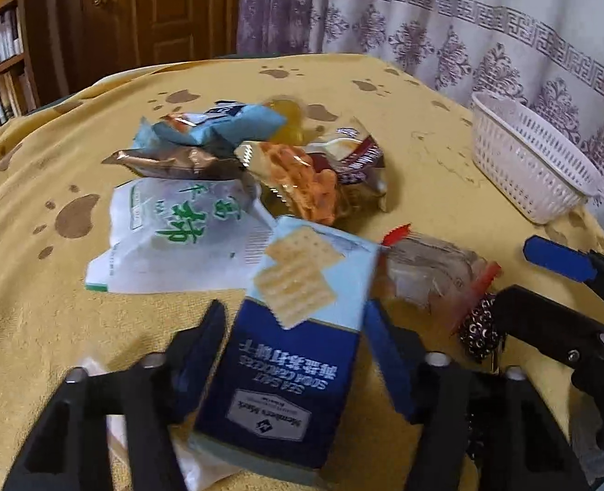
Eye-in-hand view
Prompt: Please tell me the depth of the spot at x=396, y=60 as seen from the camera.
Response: 50.0 cm.

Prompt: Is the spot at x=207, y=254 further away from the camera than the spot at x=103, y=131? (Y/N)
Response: N.

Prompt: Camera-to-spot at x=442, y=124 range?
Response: 32.2 cm.

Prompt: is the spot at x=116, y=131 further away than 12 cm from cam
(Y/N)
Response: Y.

